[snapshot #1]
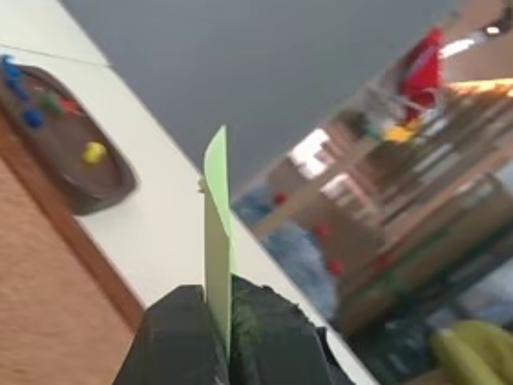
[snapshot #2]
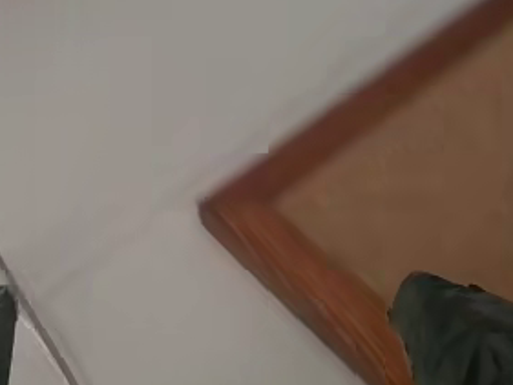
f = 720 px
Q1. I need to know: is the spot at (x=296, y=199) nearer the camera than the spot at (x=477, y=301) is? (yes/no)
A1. no

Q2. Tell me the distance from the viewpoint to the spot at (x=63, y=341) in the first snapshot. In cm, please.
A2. 22.2 cm

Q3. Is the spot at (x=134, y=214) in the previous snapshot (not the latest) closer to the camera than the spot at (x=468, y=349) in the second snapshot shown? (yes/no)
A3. no

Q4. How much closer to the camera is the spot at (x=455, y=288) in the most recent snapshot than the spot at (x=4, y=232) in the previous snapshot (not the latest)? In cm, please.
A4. 14.4 cm

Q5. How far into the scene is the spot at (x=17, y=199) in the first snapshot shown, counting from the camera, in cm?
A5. 26.5 cm

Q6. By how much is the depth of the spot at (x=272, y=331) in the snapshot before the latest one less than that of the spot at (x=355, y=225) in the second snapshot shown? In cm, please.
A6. 18.0 cm

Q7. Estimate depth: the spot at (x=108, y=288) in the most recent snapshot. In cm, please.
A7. 26.1 cm

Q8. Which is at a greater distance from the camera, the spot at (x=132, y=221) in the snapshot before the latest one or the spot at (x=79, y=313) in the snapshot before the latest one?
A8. the spot at (x=132, y=221) in the snapshot before the latest one

